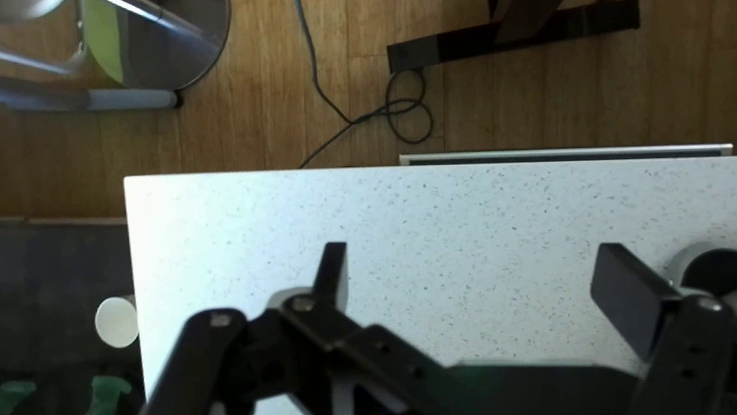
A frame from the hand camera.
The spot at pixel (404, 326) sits 445 mm from the camera.
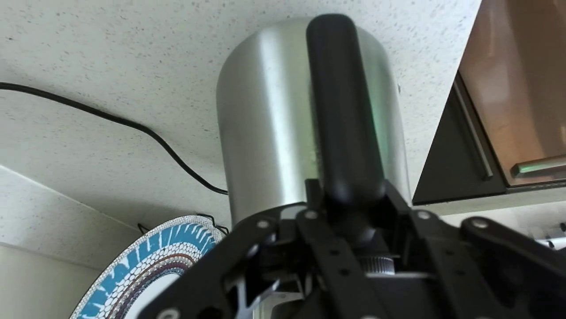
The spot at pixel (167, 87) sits 353 mm from the camera.
